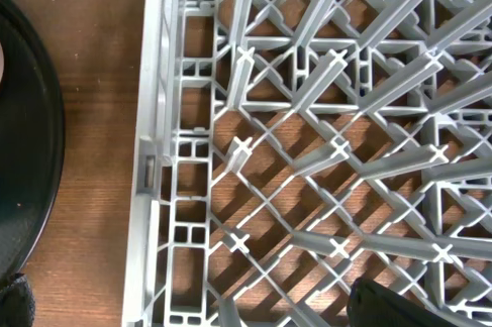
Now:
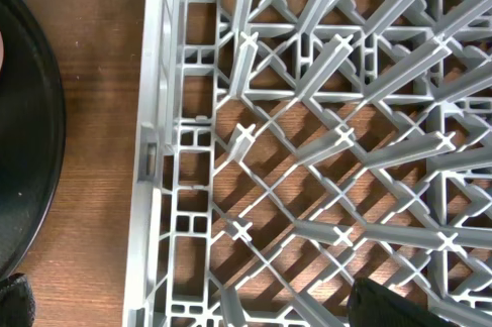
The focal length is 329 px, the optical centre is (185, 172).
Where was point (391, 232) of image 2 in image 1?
[387, 243]
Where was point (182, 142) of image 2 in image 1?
[180, 153]
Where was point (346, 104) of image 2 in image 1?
[341, 115]
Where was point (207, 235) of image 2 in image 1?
[205, 246]
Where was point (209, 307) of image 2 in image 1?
[207, 318]
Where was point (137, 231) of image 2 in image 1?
[136, 242]
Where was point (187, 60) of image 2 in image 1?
[185, 72]
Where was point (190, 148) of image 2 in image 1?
[188, 159]
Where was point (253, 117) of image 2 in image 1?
[250, 128]
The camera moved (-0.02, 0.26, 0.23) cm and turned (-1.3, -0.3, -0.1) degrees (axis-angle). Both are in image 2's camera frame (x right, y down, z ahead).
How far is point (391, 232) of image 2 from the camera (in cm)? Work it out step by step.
Match in image 1: (387, 243)
Lens distortion: small
Corrected for the turn = (387, 243) rotated by (1.3, 0.3, 0.1) degrees = (388, 236)
Parallax in y = 236 − 232 = 4 px, too small to triangulate
Estimated depth ≈ 21.2 cm
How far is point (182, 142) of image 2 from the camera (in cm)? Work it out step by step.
Match in image 1: (180, 153)
Lens distortion: small
Corrected for the turn = (180, 153) rotated by (1.3, 0.3, 0.1) degrees = (182, 145)
Parallax in y = 145 − 142 = 3 px, too small to triangulate
Estimated depth ≈ 26.8 cm
